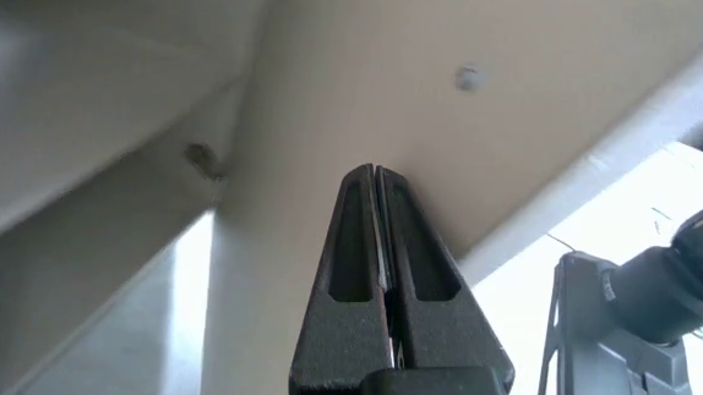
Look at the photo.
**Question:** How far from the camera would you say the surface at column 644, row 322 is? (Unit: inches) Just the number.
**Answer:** 13.2

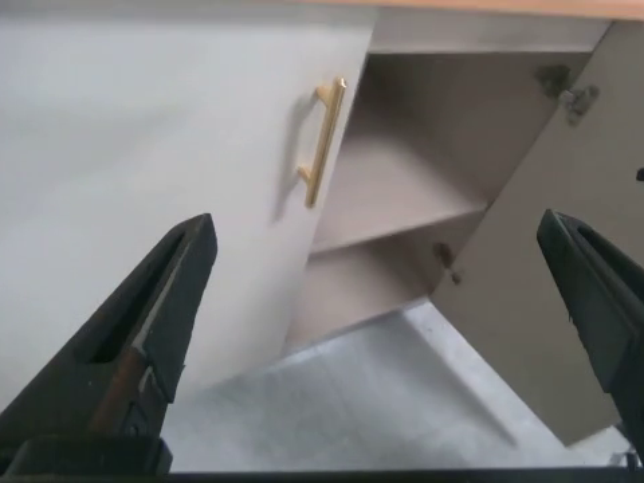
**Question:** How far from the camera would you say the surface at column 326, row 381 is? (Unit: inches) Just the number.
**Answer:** 35.7

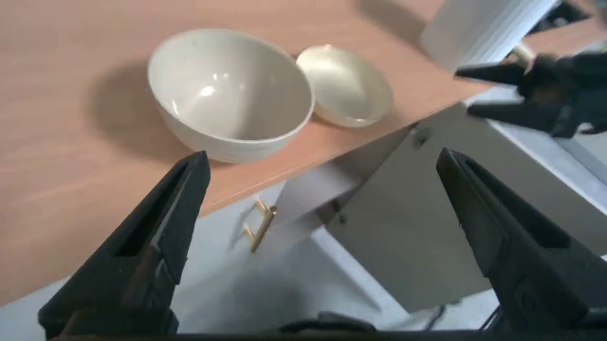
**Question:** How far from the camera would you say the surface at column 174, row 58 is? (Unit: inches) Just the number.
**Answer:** 12.5

